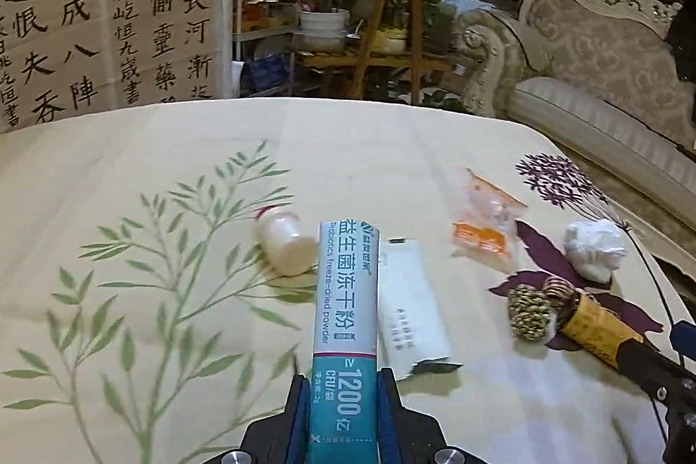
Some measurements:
A pointer held at the white flat packet seen at [409, 317] should indicate the small white bottle seen at [282, 241]. Which way in the image does it aim horizontally, right or left?
A: right
B: left
Answer: B
Suppose you tipped the photo onto its side so its top edge faced right. Which of the white flat packet seen at [409, 317] or the small white bottle seen at [282, 241] would sit nearer the left edge?
A: the small white bottle
B: the white flat packet
Answer: B
If the small white bottle seen at [282, 241] were exchanged with the white flat packet seen at [409, 317], would the small white bottle seen at [282, 241] have to travel rightward in the camera's view?
A: yes
B: no
Answer: A
